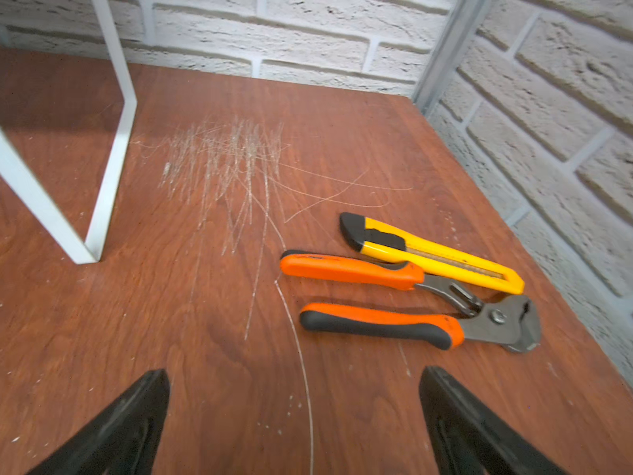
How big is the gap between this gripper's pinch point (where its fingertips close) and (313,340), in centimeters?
7.8

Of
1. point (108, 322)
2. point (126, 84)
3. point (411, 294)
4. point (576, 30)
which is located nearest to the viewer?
point (108, 322)

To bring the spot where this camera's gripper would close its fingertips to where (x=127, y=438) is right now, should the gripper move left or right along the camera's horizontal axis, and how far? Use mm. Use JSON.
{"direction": "left", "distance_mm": 46}

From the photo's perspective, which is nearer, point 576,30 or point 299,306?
point 299,306

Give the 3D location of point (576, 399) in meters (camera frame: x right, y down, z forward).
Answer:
(0.181, 0.105, 0.203)

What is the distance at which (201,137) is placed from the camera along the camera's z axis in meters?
0.27

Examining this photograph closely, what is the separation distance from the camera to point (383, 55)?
42.1 centimetres

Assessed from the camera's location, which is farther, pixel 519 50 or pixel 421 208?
pixel 519 50

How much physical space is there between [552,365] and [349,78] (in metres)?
0.41

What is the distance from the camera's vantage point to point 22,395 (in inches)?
4.71

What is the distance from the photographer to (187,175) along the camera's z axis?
232 mm

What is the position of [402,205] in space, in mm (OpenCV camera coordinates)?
(89, -32, 285)

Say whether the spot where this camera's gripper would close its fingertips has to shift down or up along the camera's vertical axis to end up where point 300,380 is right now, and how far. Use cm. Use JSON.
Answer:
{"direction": "down", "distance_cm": 2.9}

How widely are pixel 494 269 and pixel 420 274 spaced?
8.4 cm

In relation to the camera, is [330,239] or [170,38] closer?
[330,239]

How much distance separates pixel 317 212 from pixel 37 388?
0.675ft

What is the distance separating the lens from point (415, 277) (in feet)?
0.67

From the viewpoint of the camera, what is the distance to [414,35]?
1.348 ft

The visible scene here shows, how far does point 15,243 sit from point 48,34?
0.31 meters

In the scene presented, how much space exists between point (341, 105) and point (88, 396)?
1.306ft

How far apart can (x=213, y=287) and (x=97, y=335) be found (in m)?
0.07

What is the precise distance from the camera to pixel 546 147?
0.31 meters

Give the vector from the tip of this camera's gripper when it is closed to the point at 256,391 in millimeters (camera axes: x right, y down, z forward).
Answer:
(-27, 32, 53)

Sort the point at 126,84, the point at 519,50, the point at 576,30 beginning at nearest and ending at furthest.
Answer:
the point at 126,84
the point at 576,30
the point at 519,50

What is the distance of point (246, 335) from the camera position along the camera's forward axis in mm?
164

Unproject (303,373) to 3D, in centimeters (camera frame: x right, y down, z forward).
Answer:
(-0.8, 7.6, 16.1)

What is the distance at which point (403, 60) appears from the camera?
1.427ft
